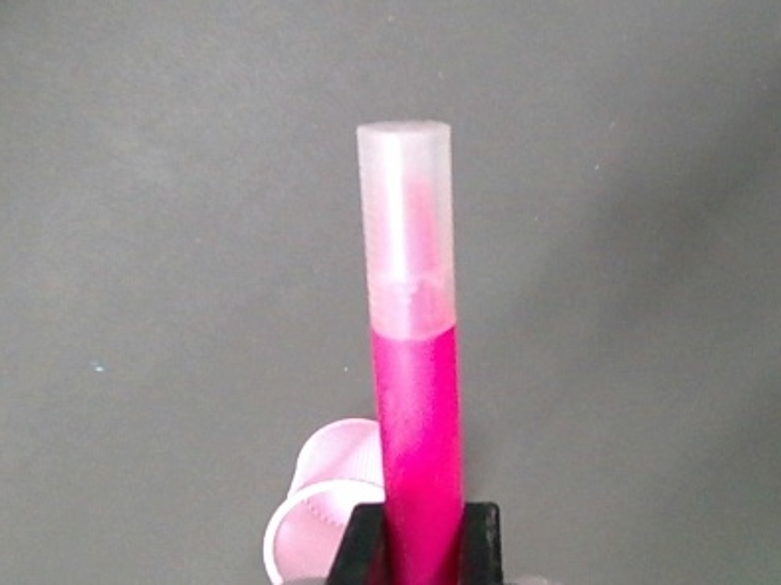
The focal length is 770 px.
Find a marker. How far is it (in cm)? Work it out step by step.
Position in the image: (415, 401)
Opposite edges: (381, 437), (460, 434)
Apparent span = √((460 - 381)² + (437 - 434)²) = 79 px
Real span ≈ 1.4 cm
Depth = focal length × real span / apparent span = 770 × 1.4 / 79 = 13.6 cm
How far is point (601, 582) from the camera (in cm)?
55.9
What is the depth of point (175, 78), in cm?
45.7
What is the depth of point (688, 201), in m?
0.497
